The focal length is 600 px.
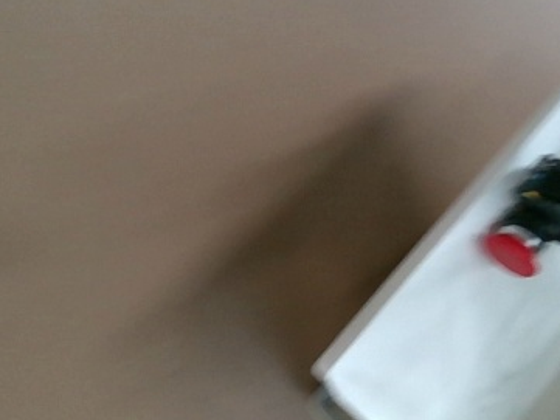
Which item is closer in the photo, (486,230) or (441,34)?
(486,230)

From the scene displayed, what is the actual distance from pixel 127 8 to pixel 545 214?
0.953 feet

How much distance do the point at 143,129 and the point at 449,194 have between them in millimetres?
317

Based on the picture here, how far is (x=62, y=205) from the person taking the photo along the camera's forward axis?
0.371 m

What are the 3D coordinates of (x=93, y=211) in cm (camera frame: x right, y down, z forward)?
(-11.4, 0.1, 38.4)

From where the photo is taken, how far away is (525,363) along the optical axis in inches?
18.76

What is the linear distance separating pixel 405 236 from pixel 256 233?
0.170 metres

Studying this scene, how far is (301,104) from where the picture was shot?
44.0 cm

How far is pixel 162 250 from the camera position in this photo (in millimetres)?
421

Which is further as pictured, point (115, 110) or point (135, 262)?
point (135, 262)

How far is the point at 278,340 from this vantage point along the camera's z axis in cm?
51.6

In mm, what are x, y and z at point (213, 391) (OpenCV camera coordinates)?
(-54, 149, 494)

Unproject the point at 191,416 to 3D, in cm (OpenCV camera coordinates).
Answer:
(-7.1, 16.8, 49.1)

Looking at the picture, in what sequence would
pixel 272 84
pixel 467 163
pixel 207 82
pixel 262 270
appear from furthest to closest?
pixel 467 163 → pixel 262 270 → pixel 272 84 → pixel 207 82

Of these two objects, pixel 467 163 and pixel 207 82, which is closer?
pixel 207 82

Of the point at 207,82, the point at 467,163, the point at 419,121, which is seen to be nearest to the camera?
the point at 207,82

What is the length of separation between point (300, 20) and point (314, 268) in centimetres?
20.3

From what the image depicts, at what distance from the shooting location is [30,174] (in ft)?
1.164

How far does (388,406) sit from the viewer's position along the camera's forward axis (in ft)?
1.341

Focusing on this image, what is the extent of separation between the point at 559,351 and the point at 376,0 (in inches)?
12.61

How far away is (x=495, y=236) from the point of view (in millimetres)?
407

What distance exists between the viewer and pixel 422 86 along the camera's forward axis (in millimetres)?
501

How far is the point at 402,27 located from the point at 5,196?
12.02 inches
